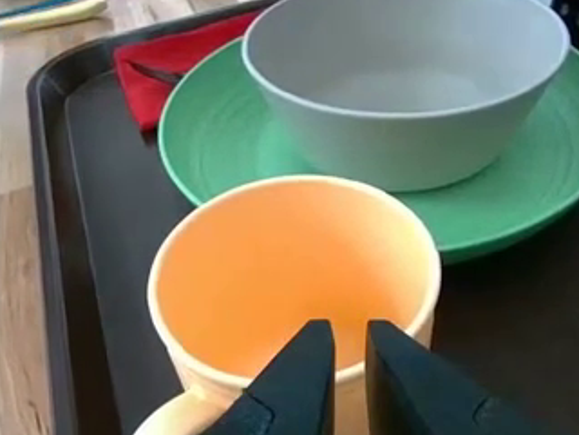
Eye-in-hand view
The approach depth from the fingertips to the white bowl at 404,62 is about 320 mm.
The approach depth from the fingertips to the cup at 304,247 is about 108 mm.
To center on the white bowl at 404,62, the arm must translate right.
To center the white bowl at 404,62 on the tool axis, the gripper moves 58 mm to the right and 39 mm up.
